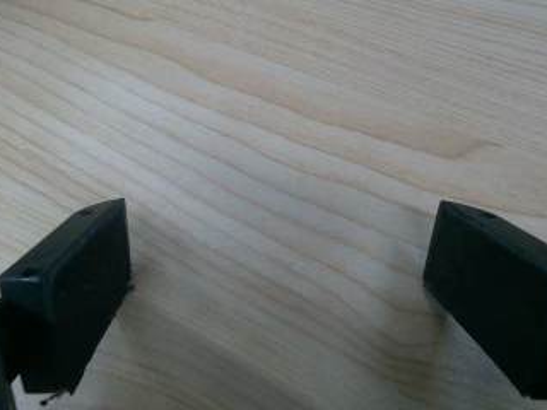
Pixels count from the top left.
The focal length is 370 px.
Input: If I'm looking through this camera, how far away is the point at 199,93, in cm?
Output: Close to 13 cm.
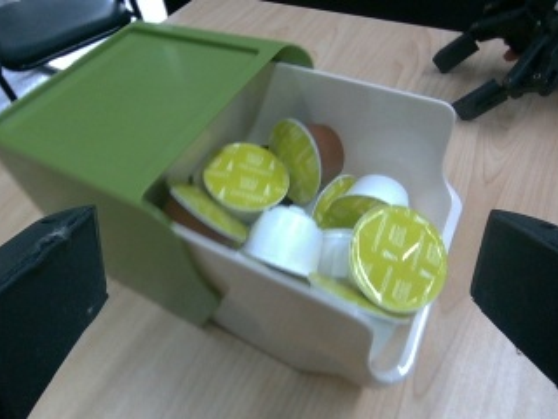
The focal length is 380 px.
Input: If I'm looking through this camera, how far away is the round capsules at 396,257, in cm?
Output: Close to 19 cm.
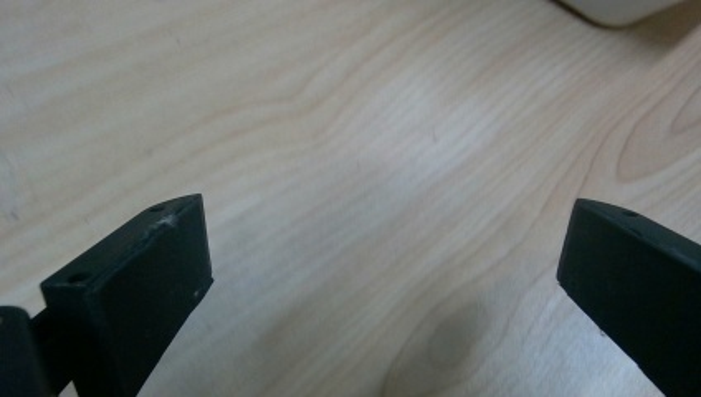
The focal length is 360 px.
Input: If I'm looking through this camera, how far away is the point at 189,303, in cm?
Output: Close to 8 cm.
